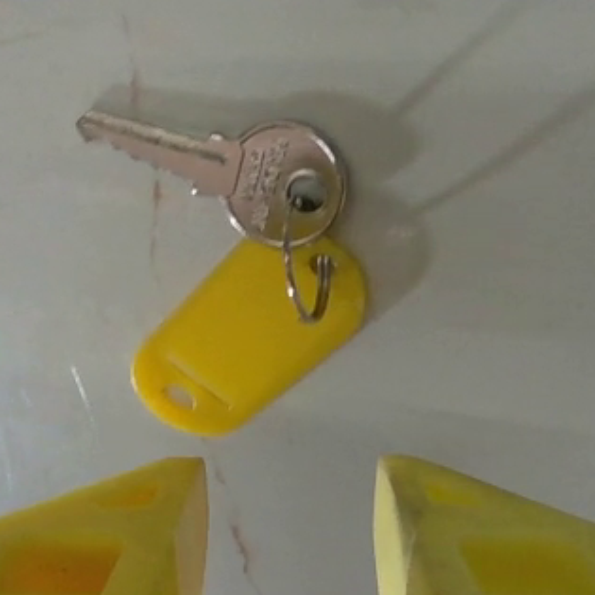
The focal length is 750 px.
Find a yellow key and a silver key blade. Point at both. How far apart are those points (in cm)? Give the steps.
Yellow key: pixel (233, 346), depth ≈ 11.8 cm
Silver key blade: pixel (212, 163), depth ≈ 10.5 cm
Gap in the image plane ≈ 2.8 cm
Depth gap = 11.8 − 10.5 = 1.3 cm
Straight-line distance = √(gap in the image plane² + depth gap²) = √(2.8² + 1.3²) = 3.1 cm
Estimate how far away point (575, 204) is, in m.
0.096
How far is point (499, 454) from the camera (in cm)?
11.8
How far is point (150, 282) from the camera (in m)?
0.119
